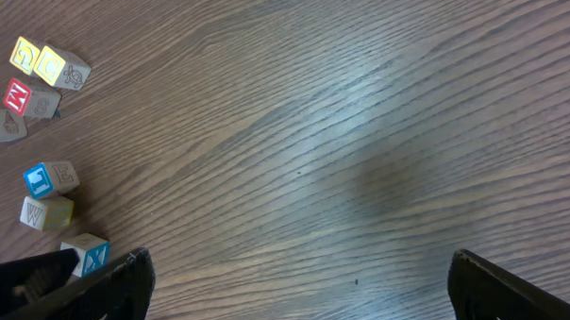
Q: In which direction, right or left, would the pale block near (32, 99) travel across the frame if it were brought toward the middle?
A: Right
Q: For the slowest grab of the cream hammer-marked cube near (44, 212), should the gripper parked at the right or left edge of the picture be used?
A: Right
